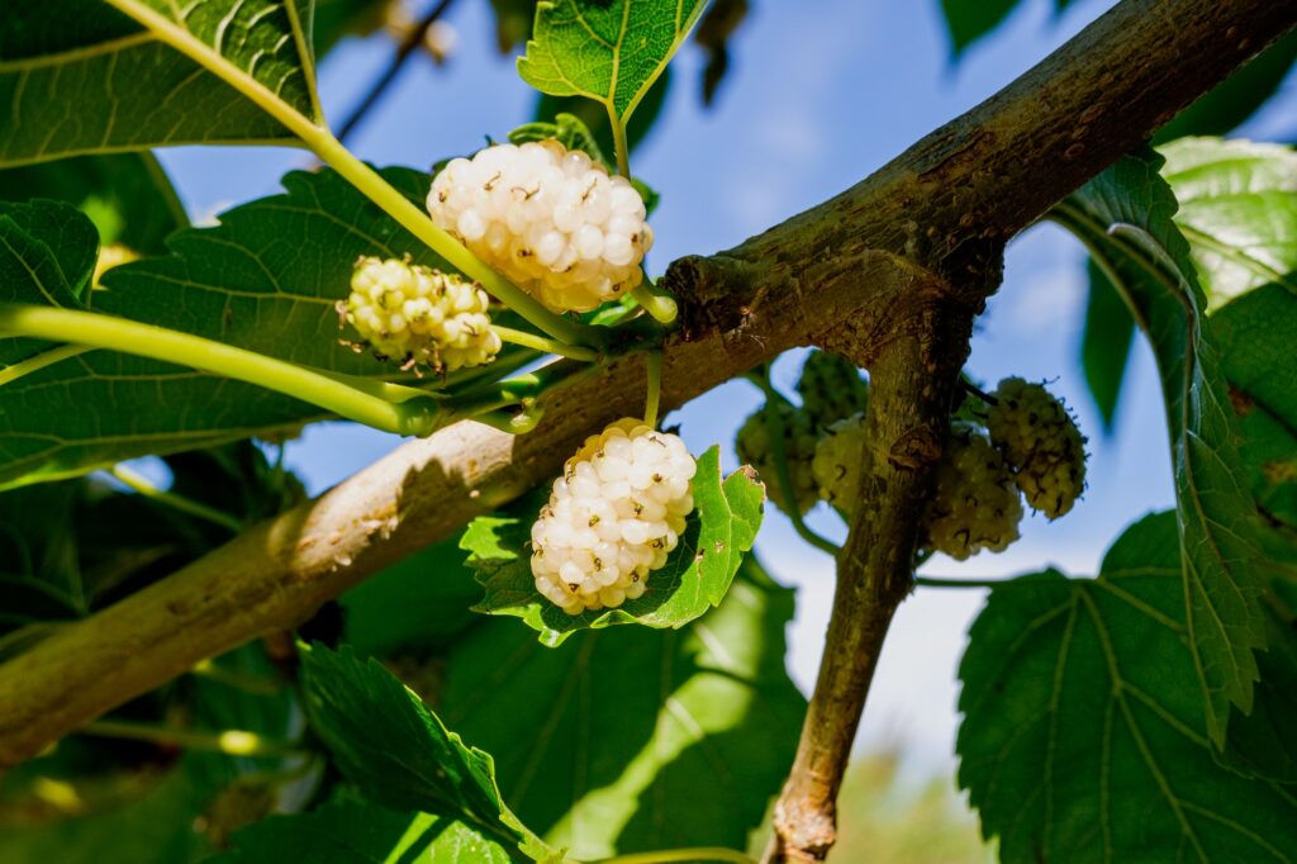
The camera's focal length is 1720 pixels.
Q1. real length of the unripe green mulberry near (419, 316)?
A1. My estimate is 0.6 inches.

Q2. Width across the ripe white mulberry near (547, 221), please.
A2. Just about 0.5 inches.

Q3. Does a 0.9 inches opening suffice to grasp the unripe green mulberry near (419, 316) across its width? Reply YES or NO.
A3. YES.

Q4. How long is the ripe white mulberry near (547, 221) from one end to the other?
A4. Maybe 0.8 inches.

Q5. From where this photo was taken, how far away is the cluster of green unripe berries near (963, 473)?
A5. The camera is 7.6 inches from the cluster of green unripe berries near (963, 473).

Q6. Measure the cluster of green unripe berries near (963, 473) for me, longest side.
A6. It's 1.6 inches long.

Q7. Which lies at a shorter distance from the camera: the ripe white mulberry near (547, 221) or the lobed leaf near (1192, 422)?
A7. It's the ripe white mulberry.

